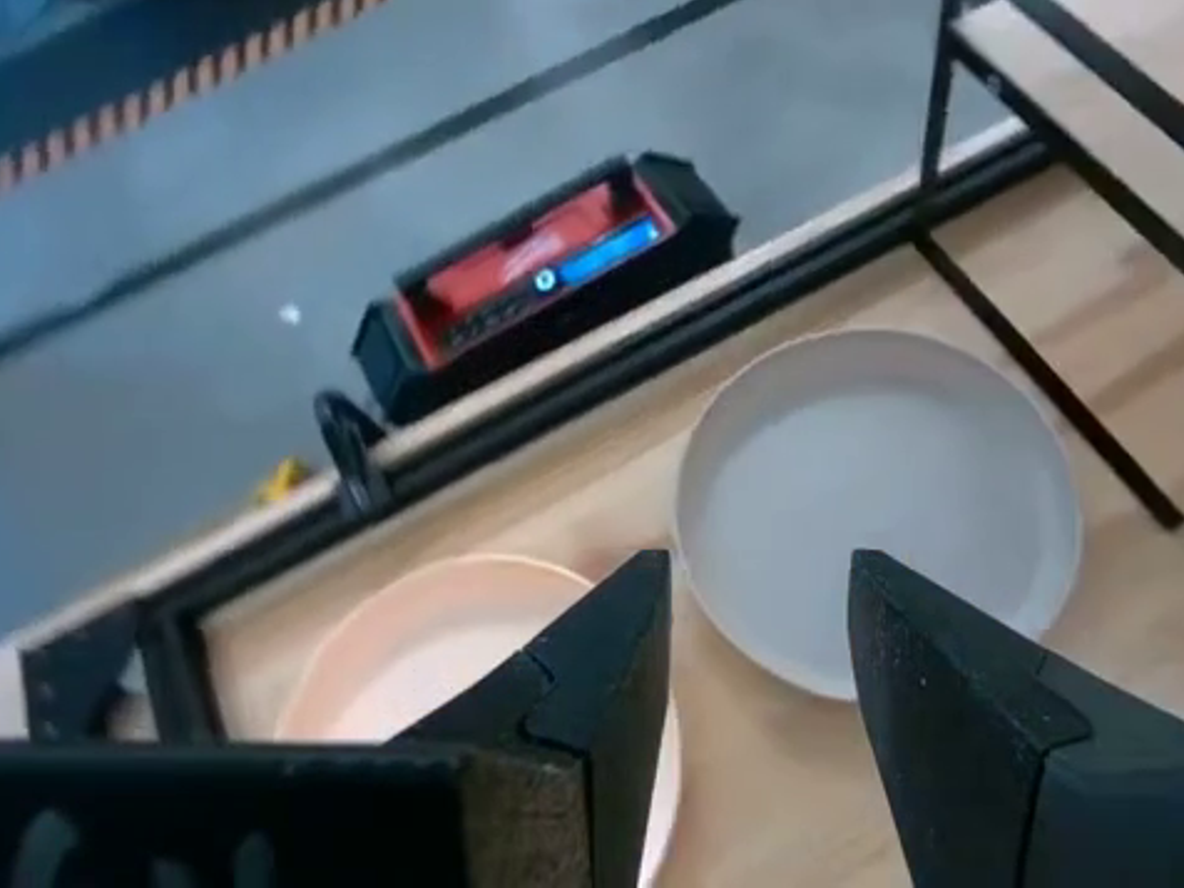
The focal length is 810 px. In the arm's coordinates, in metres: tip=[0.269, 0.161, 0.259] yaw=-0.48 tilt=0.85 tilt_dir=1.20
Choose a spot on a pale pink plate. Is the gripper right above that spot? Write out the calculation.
Pale pink plate: pixel (434, 630)
Spot straight below the gripper: (801, 786)
Gap right in the picture ≈ -0.175 m
Gap up in the picture ≈ 0.074 m
Picture right, in the arm's axes = (cos(yaw), sin(yaw)) = (cos(-0.48), sin(-0.48)) = (0.887, -0.462)
Picture up, in the arm's axes = (-sin(yaw), cos(yaw)) = (0.462, 0.887)
Move = gap right × picture right + gap up × picture up = -0.175 × (0.887, -0.462) + 0.074 × (0.462, 0.887) = (-0.121, 0.146) m
Goal = tip + move = (0.269, 0.161) + (-0.121, 0.146) = (0.148, 0.307) m
Length of the move = √((-0.121)² + 0.146²) = 0.190 m
Lined up (within 0.02 m)? 0.190 ≥ 0.02, so no
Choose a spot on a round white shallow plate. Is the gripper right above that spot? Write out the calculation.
Round white shallow plate: pixel (871, 444)
Spot straight below the gripper: (801, 786)
Gap right in the picture ≈ 0.046 m
Gap up in the picture ≈ 0.159 m
Picture right, in the arm's axes = (cos(yaw), sin(yaw)) = (cos(-0.48), sin(-0.48)) = (0.887, -0.462)
Picture up, in the arm's axes = (-sin(yaw), cos(yaw)) = (0.462, 0.887)
Move = gap right × picture right + gap up × picture up = 0.046 × (0.887, -0.462) + 0.159 × (0.462, 0.887) = (0.114, 0.120) m
Goal = tip + move = (0.269, 0.161) + (0.114, 0.120) = (0.383, 0.281) m
Length of the move = √(0.114² + 0.120²) = 0.166 m
Lined up (within 0.02 m)? 0.166 ≥ 0.02, so no
